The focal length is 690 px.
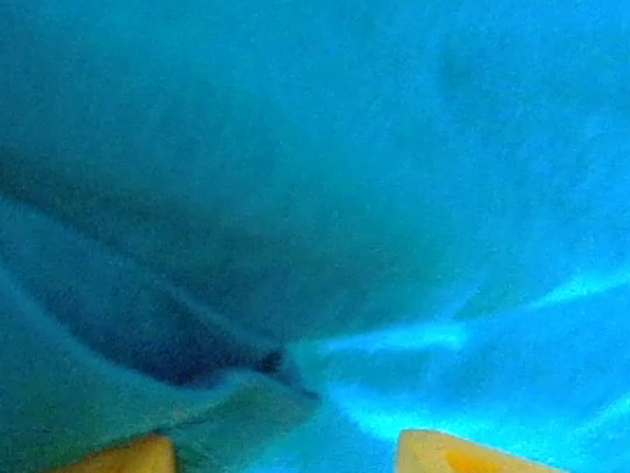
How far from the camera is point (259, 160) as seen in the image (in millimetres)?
80

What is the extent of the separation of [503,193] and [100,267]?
0.062 m

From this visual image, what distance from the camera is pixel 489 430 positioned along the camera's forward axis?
0.141 meters

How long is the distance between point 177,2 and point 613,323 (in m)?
0.127

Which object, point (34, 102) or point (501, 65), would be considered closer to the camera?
point (34, 102)

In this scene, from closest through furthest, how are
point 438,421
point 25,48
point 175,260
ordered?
1. point 25,48
2. point 175,260
3. point 438,421

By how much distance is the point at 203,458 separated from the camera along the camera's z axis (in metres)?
0.093

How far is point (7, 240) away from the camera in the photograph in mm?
68

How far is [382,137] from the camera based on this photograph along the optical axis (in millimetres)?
90

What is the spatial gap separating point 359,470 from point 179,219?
0.064 metres

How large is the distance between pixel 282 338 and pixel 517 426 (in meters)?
0.072

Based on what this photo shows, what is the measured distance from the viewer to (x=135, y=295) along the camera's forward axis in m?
0.079

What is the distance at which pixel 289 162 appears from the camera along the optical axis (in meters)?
0.082

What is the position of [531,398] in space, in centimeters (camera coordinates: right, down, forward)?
(4.4, 3.3, 14.4)

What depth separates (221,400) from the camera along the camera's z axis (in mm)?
84

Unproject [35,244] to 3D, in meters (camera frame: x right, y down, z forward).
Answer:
(-0.029, 0.001, 0.070)

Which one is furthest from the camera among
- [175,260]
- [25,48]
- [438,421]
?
[438,421]

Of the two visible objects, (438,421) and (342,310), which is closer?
(342,310)

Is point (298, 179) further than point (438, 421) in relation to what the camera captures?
No

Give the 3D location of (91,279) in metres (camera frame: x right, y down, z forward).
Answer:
(-0.025, 0.005, 0.075)

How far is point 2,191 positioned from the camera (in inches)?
2.65

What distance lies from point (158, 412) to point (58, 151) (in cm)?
3.2
